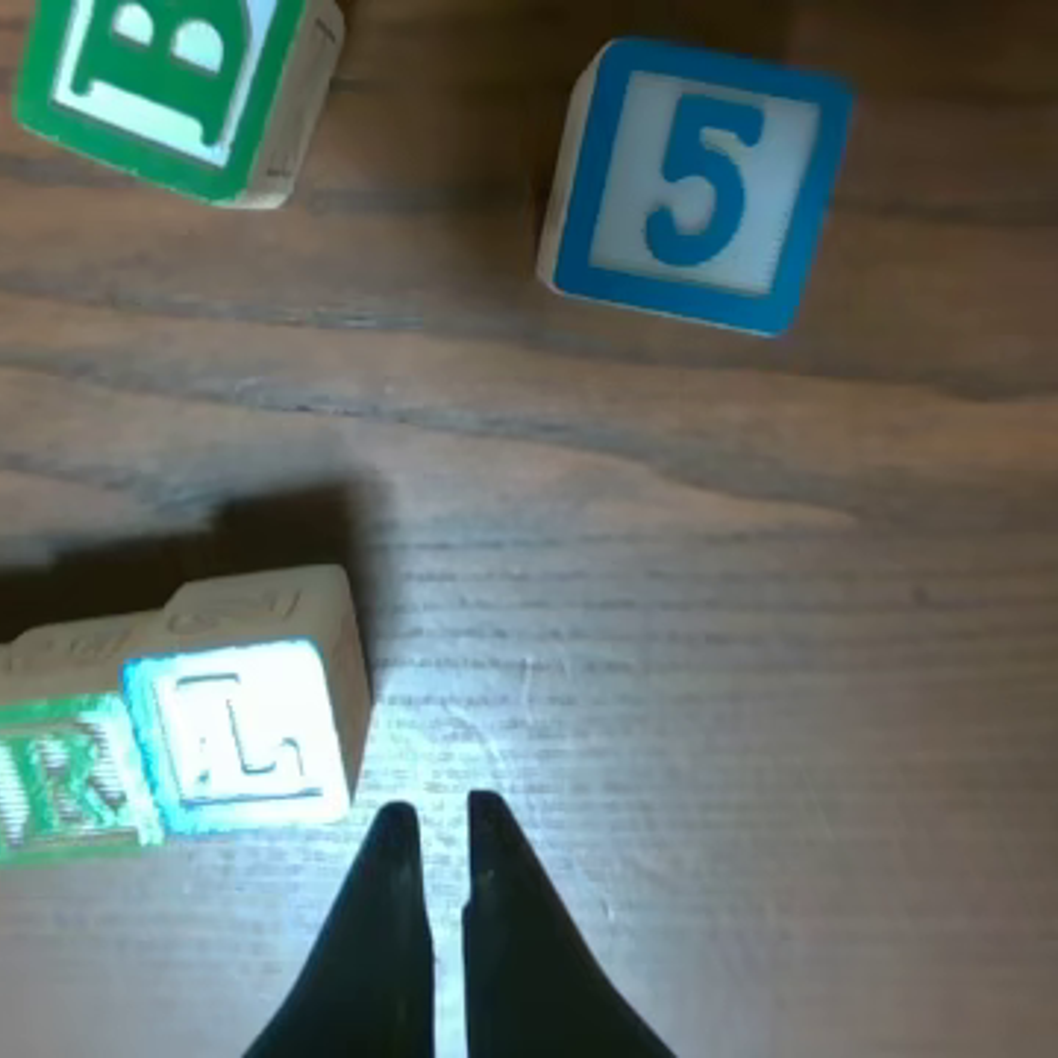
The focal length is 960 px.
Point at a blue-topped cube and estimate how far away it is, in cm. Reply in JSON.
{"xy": [706, 130], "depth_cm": 11.2}
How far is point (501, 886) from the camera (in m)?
0.072
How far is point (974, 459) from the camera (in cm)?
15.1
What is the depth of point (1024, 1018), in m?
0.184
